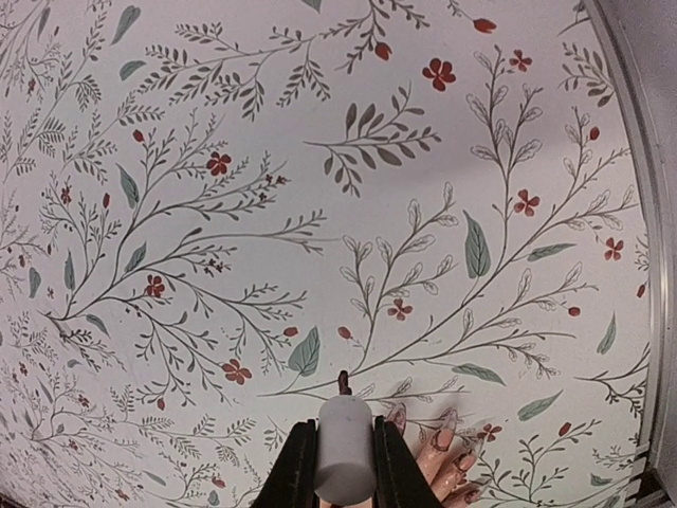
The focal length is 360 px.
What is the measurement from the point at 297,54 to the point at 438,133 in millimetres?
85

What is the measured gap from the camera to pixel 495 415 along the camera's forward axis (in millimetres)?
189

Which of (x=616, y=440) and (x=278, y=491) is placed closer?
(x=278, y=491)

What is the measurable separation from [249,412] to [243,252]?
10.7cm

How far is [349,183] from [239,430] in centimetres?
17.8

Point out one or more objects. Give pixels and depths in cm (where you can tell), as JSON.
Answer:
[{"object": "nails", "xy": [444, 436], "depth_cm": 18.0}, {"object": "white cap", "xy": [344, 458], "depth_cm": 7.1}, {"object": "brush", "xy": [344, 377]}]

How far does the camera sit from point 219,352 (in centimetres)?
21.0

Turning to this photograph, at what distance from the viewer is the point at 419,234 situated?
0.586 ft

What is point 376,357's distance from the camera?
19.4 centimetres

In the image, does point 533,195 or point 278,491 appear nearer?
point 278,491

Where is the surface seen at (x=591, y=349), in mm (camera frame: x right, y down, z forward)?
(150, 58, 173)

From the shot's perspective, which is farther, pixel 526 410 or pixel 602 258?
pixel 526 410

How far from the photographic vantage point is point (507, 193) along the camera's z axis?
16.8cm

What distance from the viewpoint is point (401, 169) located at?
0.174m

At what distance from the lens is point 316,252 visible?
0.189 metres

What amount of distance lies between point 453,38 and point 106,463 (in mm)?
443

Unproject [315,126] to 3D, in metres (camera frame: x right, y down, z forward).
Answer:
(-0.012, -0.064, 0.177)

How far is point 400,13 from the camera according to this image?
0.522 ft
